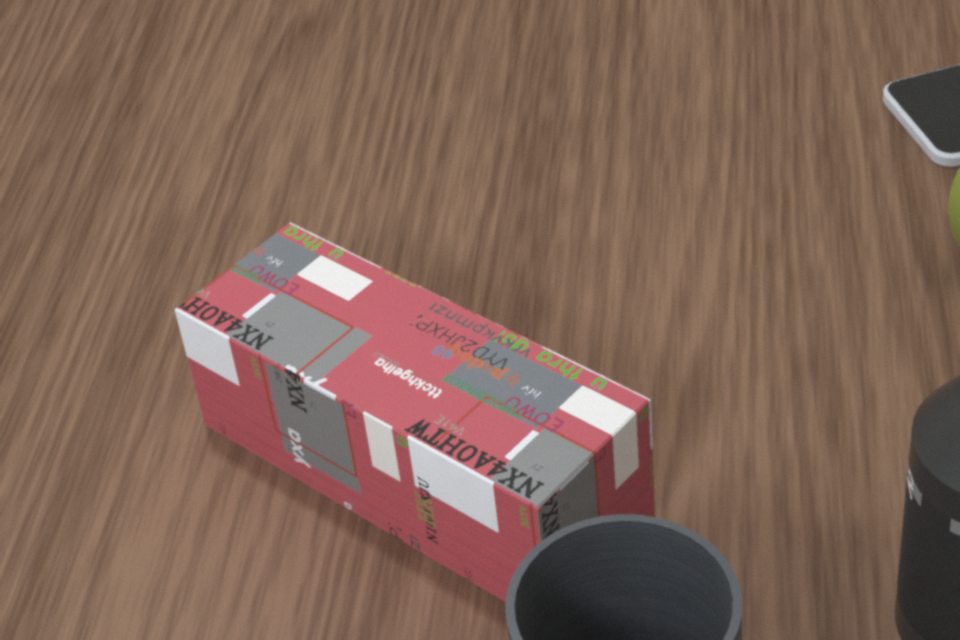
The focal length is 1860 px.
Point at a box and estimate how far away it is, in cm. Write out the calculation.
Position in the image: (412, 406)
Edges: (363, 517), (465, 309)
Size in the image = sqrt((465 - 363)^2 + (517 - 309)^2) = 232 px
True size: about 9.7 cm
Distance from the camera = focal length * true size / size in the image = 1860 * 9.7 / 232 = 77.8 cm
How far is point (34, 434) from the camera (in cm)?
84.0
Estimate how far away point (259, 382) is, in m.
0.78
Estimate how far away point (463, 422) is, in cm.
72.2
